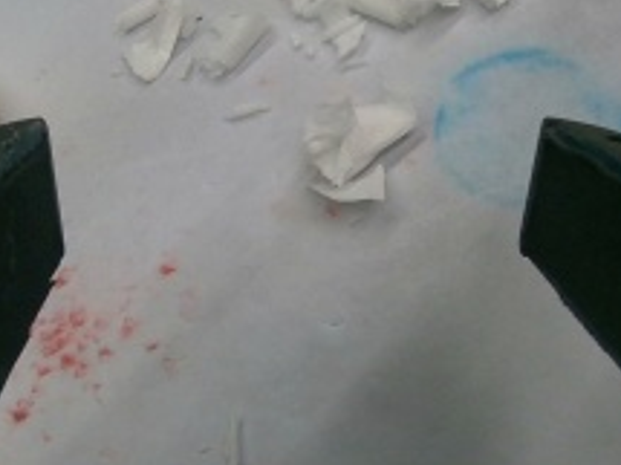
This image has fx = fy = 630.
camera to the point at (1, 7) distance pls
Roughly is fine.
Approx. 25 centimeters.
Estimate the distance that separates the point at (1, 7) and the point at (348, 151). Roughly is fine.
Approx. 18 centimeters.
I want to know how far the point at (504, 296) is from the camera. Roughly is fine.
Approx. 14 centimeters.
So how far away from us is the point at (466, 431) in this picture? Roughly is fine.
Approx. 13 centimeters.
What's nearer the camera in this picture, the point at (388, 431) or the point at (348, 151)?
The point at (388, 431).
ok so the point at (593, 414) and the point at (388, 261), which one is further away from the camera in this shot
The point at (388, 261).
